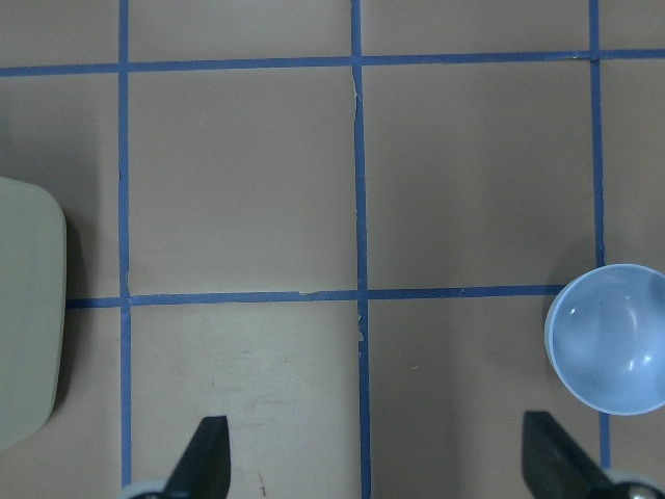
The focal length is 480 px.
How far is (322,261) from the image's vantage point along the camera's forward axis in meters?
0.495

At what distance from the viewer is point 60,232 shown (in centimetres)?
47.1

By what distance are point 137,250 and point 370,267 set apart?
0.240 metres

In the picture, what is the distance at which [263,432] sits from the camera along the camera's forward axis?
0.490 meters

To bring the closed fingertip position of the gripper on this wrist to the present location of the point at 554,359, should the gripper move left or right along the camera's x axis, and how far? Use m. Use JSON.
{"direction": "right", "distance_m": 0.186}

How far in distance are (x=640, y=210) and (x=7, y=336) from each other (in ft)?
1.998

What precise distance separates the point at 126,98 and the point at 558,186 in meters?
0.456

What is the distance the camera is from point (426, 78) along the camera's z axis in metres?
0.499

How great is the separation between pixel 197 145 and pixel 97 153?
0.346 ft

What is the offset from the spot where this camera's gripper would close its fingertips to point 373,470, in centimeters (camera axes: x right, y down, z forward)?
(2.6, 16.4, 32.8)

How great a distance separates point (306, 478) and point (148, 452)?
0.536 ft

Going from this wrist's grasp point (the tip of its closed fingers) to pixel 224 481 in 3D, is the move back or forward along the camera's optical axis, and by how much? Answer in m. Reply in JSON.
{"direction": "back", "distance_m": 0.019}

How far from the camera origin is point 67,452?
49.2cm

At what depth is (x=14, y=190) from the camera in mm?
431

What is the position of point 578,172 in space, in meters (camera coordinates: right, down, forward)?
(0.250, -0.082, 0.495)

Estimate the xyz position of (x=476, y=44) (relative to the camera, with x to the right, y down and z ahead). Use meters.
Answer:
(0.146, -0.215, 0.499)

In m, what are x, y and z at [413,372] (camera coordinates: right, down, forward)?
(0.079, 0.123, 0.491)

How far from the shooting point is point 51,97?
502 mm

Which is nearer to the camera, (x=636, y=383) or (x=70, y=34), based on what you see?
(x=636, y=383)

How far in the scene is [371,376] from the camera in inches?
19.33

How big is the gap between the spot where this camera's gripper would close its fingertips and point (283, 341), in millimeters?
340

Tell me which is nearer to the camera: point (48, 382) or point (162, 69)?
point (48, 382)

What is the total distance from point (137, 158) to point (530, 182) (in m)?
0.406

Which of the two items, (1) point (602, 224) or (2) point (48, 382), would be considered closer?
(2) point (48, 382)

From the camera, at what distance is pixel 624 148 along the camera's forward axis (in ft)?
1.623
